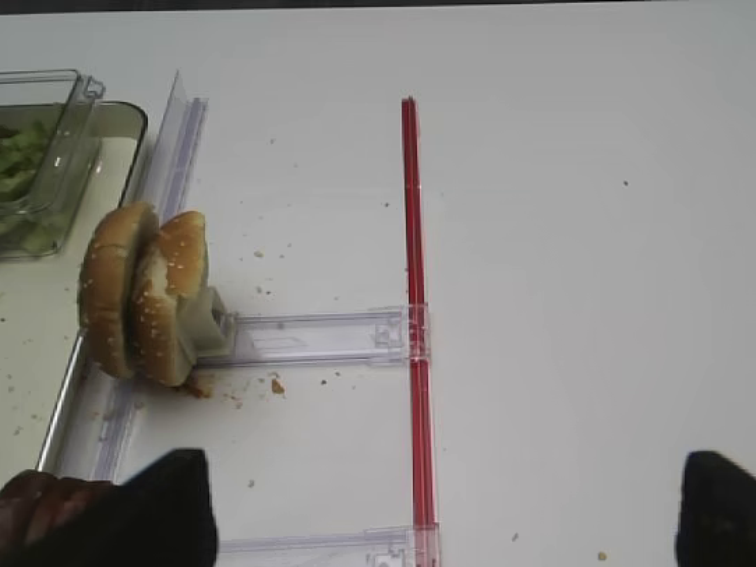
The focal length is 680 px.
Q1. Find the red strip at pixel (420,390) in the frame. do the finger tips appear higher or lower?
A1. In the frame, the finger tips appear lower than the red strip at pixel (420,390).

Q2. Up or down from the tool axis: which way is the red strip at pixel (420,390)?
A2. For pointing at the red strip at pixel (420,390), the required vertical shift in the gripper's own frame is down.

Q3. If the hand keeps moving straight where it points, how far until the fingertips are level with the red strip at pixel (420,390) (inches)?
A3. Something like 9.6 inches.

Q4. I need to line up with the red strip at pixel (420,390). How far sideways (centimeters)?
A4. For the red strip at pixel (420,390): 1.4 centimeters left.

